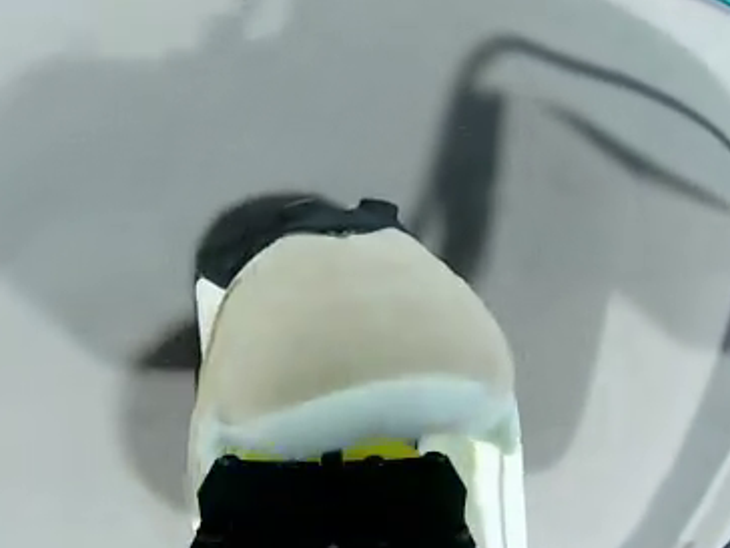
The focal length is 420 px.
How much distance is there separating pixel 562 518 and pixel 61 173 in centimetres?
31.6

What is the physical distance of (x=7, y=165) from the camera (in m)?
0.131

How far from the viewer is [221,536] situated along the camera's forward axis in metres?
0.062

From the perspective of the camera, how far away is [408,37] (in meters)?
0.165

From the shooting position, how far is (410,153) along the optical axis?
0.554 ft

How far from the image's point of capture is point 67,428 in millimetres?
145

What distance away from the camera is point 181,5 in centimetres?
14.3

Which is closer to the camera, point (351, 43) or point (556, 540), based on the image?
point (351, 43)

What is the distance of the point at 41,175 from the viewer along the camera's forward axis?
0.445 feet

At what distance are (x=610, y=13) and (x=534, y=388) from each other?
221mm

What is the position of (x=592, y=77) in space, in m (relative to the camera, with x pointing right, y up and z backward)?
(0.125, 0.104, -0.188)

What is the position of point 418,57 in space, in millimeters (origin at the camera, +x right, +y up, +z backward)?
(24, 93, -167)

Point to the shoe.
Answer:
(353,330)

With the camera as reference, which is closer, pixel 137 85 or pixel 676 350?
pixel 137 85

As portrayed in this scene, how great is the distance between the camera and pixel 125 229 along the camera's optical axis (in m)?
0.146

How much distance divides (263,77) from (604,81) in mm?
179

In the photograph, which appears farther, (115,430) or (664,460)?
(664,460)

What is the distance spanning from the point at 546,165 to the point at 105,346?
210 mm
